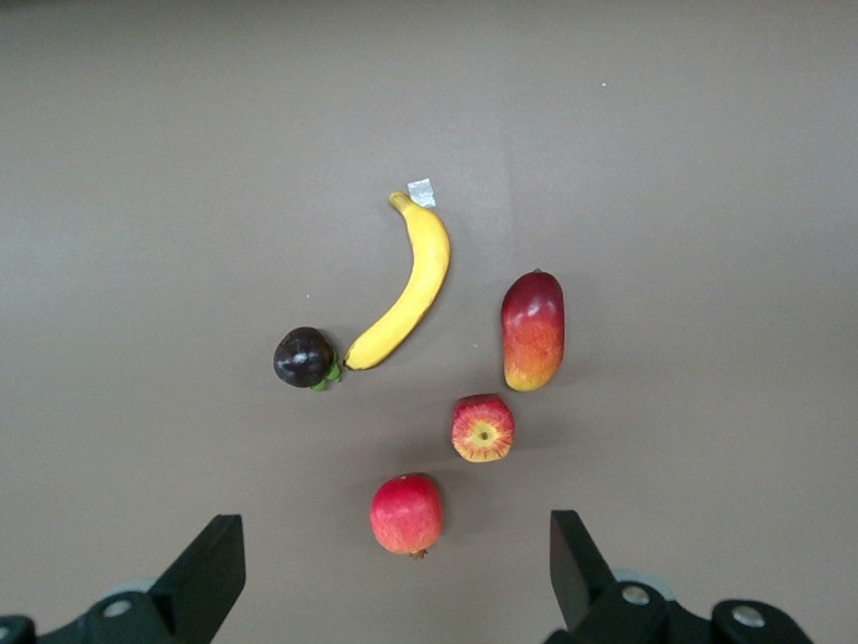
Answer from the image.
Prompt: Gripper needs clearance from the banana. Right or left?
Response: right

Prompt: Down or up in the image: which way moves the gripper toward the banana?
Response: up

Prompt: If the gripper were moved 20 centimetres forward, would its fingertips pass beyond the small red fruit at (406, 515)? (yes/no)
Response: No

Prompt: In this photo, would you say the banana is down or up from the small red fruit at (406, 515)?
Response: up

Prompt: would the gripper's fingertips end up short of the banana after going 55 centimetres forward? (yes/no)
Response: No

